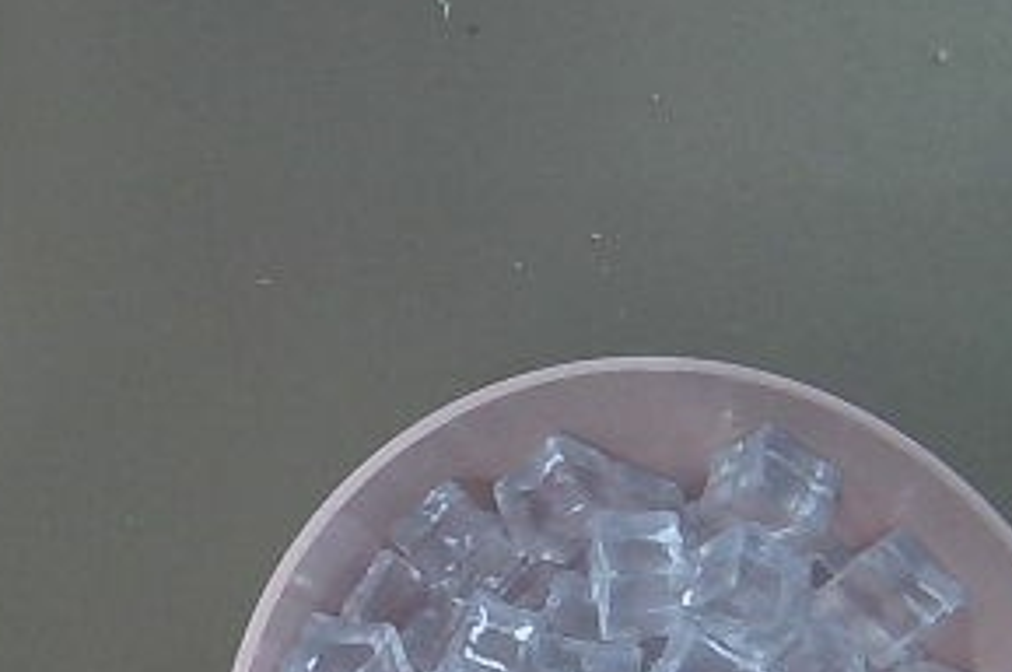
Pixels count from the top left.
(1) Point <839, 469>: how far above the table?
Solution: 81 mm
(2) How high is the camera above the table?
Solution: 438 mm
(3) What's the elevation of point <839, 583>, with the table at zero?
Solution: 72 mm
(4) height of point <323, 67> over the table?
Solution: 0 mm
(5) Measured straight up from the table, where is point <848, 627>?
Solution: 71 mm
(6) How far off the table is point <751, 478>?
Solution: 81 mm
